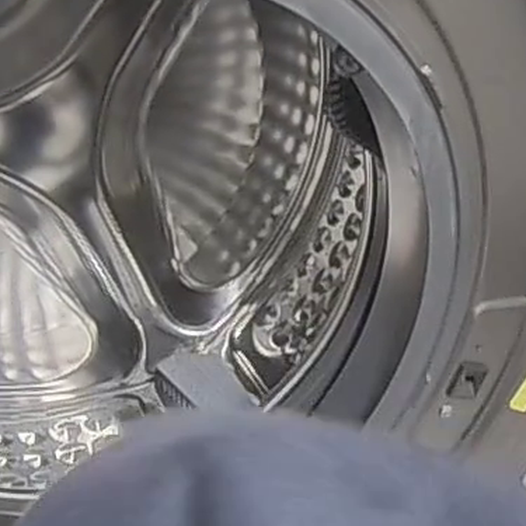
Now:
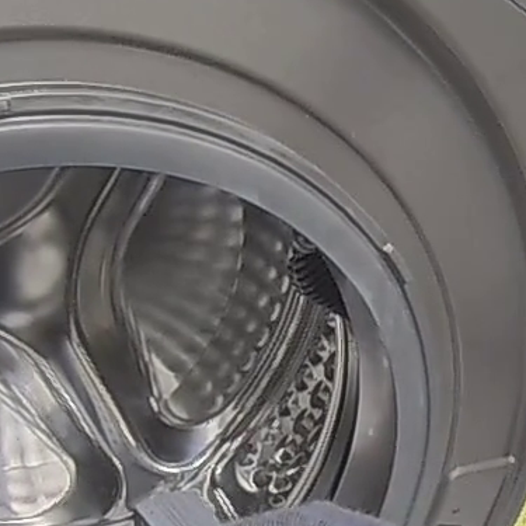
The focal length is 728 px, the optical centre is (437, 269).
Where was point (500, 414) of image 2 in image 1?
[523, 251]
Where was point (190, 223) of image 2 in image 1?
[205, 94]
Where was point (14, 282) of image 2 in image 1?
[38, 145]
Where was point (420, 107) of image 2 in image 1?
out of view
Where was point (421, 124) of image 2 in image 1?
out of view
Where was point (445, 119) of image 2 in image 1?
out of view
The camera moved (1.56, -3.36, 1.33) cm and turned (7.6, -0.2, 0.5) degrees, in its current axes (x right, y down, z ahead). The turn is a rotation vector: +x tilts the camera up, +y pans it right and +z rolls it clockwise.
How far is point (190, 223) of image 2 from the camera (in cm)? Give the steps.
In image 1: (205, 94)
Lens distortion: too large to triangulate
Depth: about 55.2 cm
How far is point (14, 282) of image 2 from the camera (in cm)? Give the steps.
In image 1: (38, 145)
Lens distortion: too large to triangulate
Depth: about 47.0 cm
